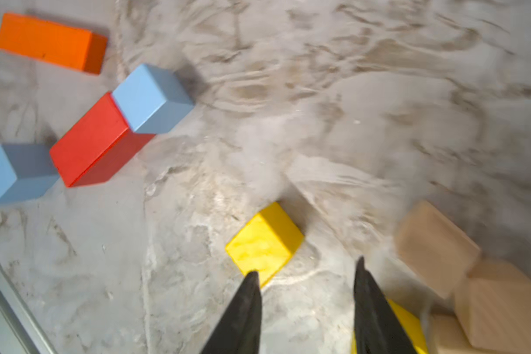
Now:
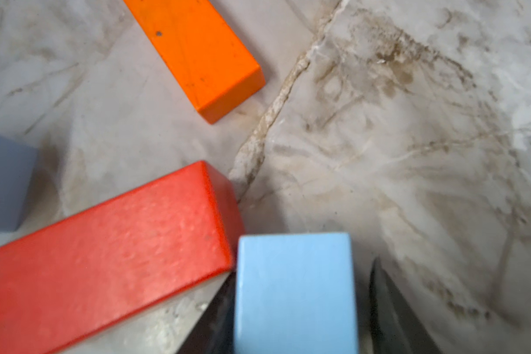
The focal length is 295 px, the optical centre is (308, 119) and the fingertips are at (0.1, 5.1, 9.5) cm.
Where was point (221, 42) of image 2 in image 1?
[71, 35]
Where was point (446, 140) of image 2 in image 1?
out of view
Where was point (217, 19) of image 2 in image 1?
[62, 27]
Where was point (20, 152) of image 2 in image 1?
[39, 147]
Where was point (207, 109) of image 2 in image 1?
[88, 68]
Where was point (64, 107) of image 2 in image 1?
[40, 121]
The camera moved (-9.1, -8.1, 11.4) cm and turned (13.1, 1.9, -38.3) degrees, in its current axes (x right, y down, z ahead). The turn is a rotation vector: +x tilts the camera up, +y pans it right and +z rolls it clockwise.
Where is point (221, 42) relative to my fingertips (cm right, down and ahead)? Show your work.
In image 1: (71, 35)
Lens distortion: small, but non-square pixels can throw off triangulation
Estimated depth ≈ 11.7 cm
Right of the camera ≈ -3.5 cm
Down from the camera ≈ -2.9 cm
From the fingertips = (right, down, depth) − fingertips = (-3.5, -2.9, 11.7) − (0.1, 5.1, 9.5) = (-3.6, -8.0, 2.2) cm
Between the fingers? no
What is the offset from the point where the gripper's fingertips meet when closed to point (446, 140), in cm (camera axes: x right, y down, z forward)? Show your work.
In image 1: out of view, so can't triangulate
Estimated depth ≈ 11.6 cm
Right of the camera = (x − centre x) × depth ÷ focal length = (446 − 308) × 11.6 ÷ 295 = 5.4 cm
Down from the camera = (y − centre y) × depth ÷ focal length = (140 − 119) × 11.6 ÷ 295 = 0.8 cm
From the fingertips = (right, down, depth) − fingertips = (5.4, 0.8, 11.6) − (0.1, 5.1, 9.5) = (5.3, -4.3, 2.1) cm
Between the fingers? no
